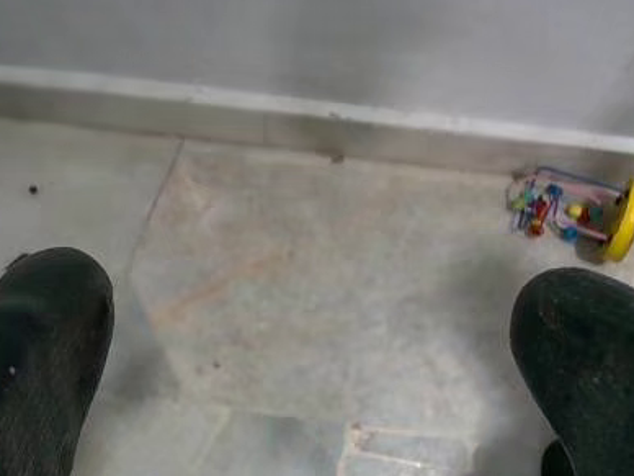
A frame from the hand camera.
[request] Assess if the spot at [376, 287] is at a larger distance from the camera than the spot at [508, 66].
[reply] Yes.
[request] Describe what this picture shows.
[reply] Two dark gripper fingers are held above a pale, stained floor beside a wall, with a colourful beaded toy with a yellow base at the right edge.
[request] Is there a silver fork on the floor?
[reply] No, there is no silver fork in view.
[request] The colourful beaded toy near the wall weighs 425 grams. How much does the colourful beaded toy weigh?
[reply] 425 grams
